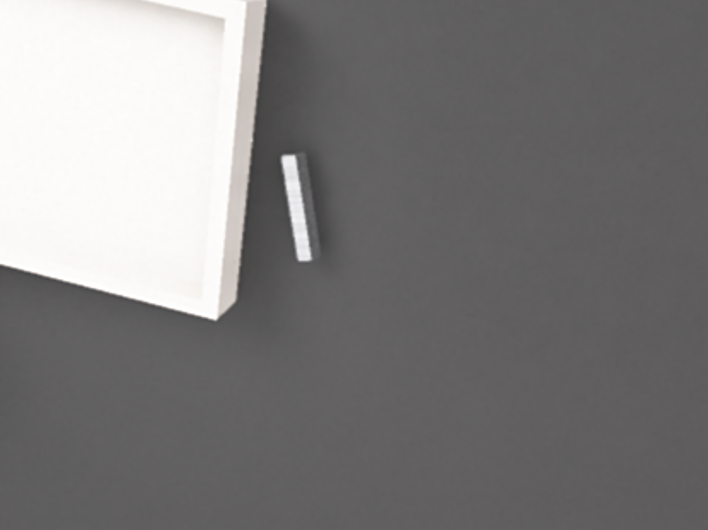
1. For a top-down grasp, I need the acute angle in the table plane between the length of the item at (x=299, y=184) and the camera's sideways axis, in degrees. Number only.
82
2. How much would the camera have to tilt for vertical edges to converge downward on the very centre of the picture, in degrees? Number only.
25
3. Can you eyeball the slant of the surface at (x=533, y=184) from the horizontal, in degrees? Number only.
0
